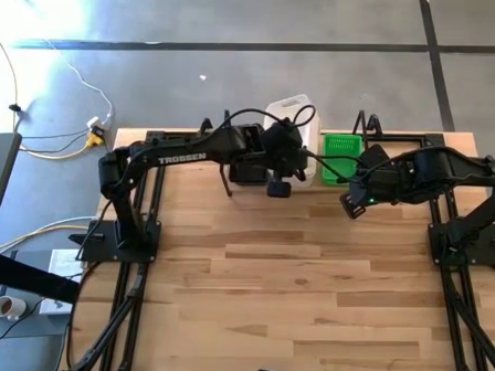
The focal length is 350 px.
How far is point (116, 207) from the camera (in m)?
0.79
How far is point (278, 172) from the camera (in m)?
0.87
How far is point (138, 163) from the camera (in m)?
0.66
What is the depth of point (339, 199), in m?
0.70
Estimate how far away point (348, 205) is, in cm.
69.2
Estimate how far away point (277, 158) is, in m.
0.82
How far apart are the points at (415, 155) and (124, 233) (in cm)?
71.9
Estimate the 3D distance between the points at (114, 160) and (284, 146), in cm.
34.7
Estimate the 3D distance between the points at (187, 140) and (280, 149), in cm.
19.3
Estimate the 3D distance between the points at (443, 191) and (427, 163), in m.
0.05
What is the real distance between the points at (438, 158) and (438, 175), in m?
0.03
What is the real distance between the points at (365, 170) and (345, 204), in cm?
12.1
